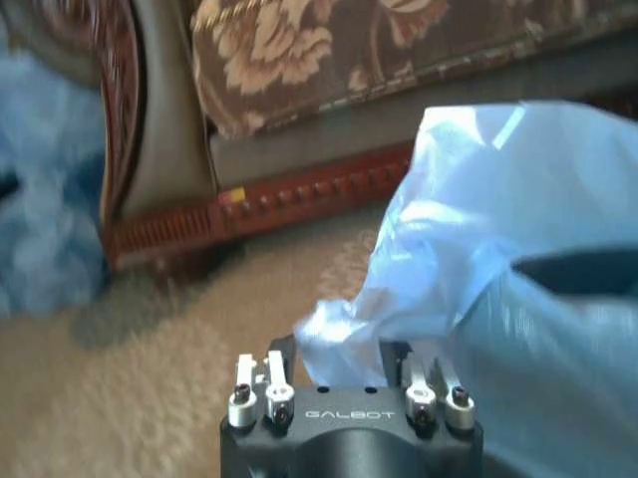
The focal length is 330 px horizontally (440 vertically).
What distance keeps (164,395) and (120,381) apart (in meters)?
0.112

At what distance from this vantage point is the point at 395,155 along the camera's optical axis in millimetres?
704

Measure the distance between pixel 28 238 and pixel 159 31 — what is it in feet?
1.713

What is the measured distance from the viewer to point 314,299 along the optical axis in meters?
0.646

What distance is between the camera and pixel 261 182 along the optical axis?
698 mm

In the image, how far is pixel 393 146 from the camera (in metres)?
0.704

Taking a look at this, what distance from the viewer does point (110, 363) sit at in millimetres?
619

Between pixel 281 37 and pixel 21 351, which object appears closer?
pixel 281 37

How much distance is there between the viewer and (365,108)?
0.674 meters

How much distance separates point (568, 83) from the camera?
696 mm

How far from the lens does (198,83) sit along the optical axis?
1.901 ft

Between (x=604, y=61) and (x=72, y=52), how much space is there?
3.462 ft

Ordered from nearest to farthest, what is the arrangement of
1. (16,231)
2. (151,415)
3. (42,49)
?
1. (151,415)
2. (42,49)
3. (16,231)

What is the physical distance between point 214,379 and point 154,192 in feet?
1.113

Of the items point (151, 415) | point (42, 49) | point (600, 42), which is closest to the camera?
point (151, 415)

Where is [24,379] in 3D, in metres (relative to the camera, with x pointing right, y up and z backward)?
(-0.585, -0.202, -0.630)

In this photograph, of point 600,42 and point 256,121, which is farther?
point 600,42

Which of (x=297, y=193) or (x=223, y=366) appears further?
(x=297, y=193)

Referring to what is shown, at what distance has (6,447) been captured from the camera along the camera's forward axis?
51.5 cm

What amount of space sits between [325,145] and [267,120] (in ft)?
0.478

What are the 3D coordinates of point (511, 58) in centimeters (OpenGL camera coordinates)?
(34.7, 25.4, -59.6)

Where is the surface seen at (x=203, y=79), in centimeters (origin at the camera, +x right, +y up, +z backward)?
(-21.1, 21.5, -56.9)

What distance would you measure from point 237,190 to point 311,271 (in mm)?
207
